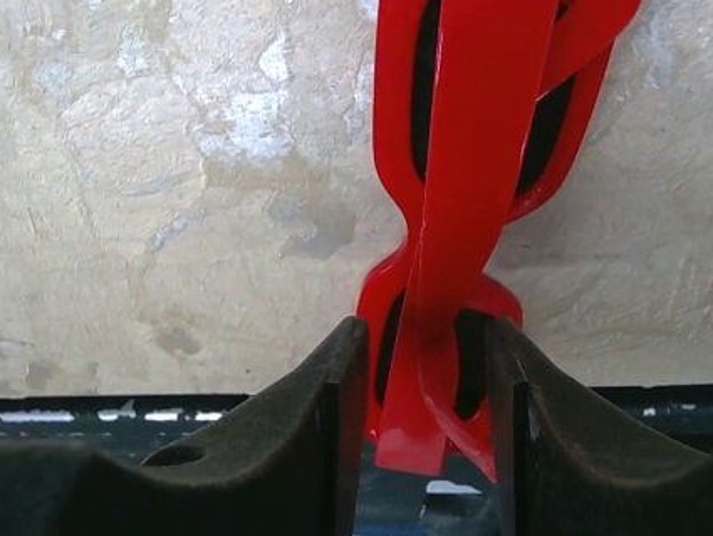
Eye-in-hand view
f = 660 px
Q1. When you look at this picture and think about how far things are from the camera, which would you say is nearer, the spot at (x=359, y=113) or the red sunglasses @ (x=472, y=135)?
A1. Closer: the red sunglasses @ (x=472, y=135)

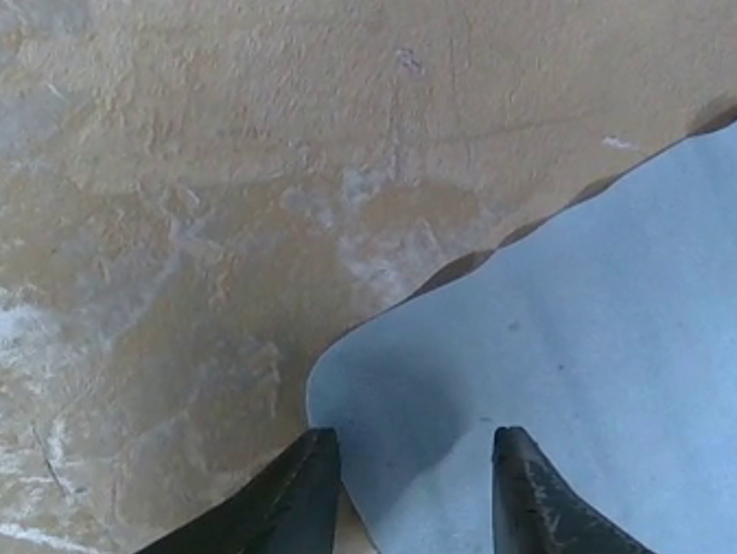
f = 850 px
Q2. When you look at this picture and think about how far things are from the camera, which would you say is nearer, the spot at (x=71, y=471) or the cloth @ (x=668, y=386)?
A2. Closer: the spot at (x=71, y=471)

